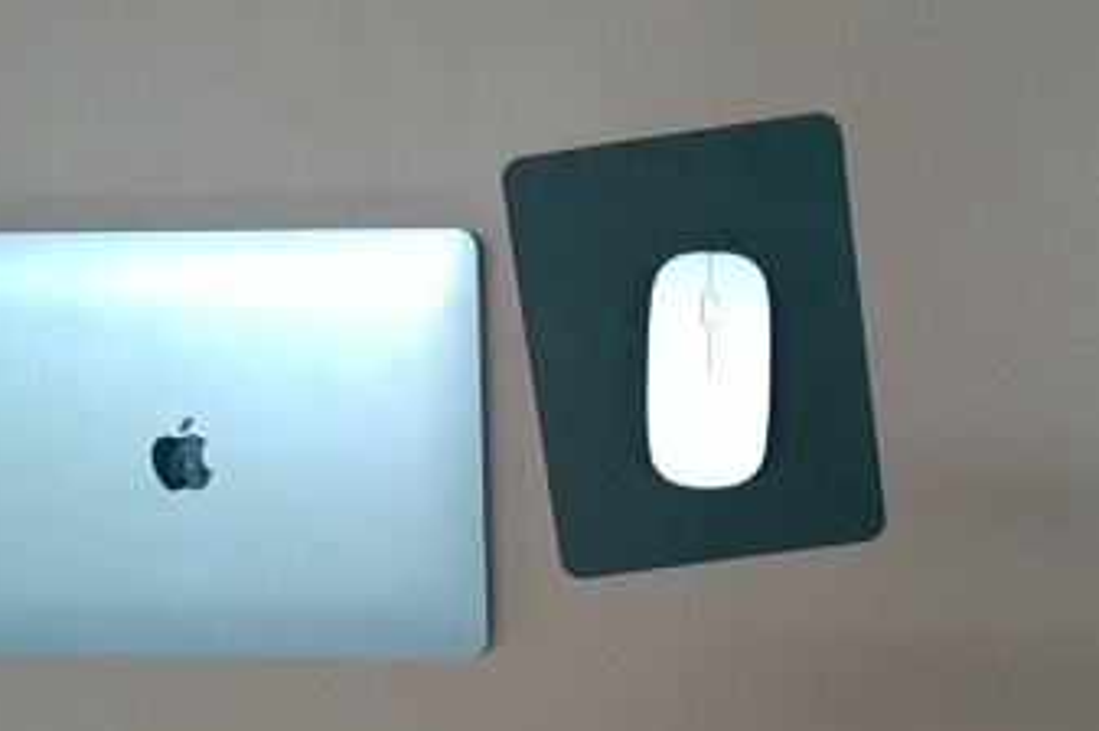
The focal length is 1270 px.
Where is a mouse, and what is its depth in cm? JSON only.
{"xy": [712, 370], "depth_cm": 60.0}
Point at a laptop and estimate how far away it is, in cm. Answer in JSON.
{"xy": [190, 442], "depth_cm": 62.8}
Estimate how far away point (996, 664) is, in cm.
64.4
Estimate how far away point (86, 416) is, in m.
0.627
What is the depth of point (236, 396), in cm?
62.3
